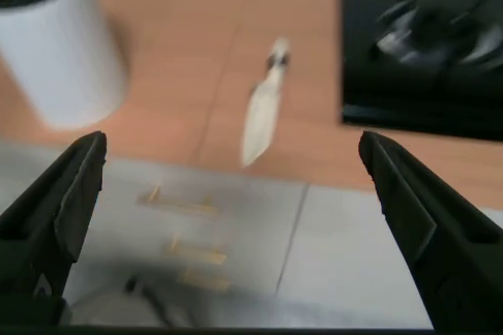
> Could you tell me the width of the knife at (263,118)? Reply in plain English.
A gripper closing on the knife at (263,118) needs an opening of about 0.043 m.
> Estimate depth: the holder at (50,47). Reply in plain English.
From the viewpoint of this photo, the holder at (50,47) is 0.419 m away.
